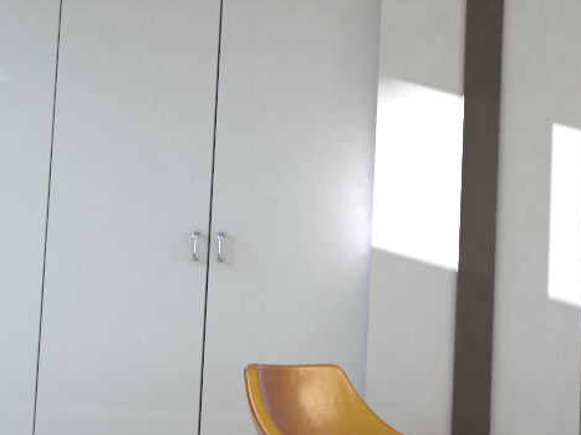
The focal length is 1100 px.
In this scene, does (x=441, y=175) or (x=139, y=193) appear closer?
(x=441, y=175)

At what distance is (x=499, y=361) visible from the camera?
13.3ft

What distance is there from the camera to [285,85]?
14.5ft

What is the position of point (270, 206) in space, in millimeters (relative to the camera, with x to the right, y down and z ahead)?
(-75, -40, 4370)

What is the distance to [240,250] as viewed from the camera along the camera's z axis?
437cm

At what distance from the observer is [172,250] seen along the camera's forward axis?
440cm

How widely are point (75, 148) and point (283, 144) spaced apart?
32.4 inches

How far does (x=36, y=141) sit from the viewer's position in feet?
14.8

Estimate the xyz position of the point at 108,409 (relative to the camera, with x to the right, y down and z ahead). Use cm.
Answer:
(-70, 75, 436)

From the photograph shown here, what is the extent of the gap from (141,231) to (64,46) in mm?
809

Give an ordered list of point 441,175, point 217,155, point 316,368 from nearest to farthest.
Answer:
point 316,368
point 441,175
point 217,155

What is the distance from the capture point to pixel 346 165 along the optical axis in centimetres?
435

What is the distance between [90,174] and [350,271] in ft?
3.60

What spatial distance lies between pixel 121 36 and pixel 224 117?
1.74ft

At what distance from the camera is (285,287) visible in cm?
433

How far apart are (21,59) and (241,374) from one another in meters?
1.54

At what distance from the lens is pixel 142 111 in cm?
448

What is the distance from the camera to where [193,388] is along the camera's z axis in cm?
433

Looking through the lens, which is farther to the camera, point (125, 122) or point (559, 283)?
point (125, 122)

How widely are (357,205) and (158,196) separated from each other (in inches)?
30.9

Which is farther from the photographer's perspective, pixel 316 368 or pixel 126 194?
pixel 126 194

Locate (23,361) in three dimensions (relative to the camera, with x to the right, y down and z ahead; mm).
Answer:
(-1034, 562, 4428)

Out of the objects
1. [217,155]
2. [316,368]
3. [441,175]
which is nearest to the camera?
[316,368]
